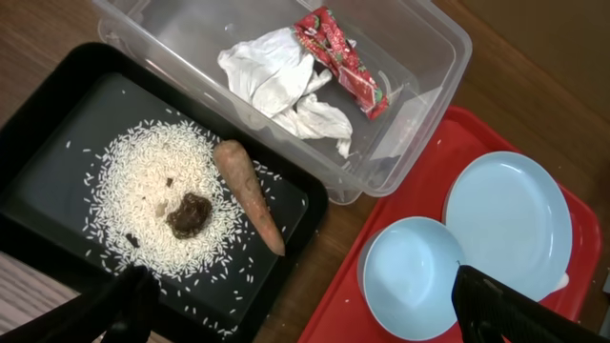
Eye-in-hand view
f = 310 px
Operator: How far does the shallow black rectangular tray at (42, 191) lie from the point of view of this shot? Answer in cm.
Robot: Depth: 28.0 centimetres.
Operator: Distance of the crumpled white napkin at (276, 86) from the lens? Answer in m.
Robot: 0.327 metres or so.
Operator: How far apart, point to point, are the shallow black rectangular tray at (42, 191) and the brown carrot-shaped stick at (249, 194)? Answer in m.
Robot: That's roughly 0.188 metres.
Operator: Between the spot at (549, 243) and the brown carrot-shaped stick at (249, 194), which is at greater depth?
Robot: The spot at (549, 243) is the farther one.
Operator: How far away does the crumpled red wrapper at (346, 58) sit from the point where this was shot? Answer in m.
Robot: Looks like 0.339 metres.
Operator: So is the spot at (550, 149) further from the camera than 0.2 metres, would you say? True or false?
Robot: True
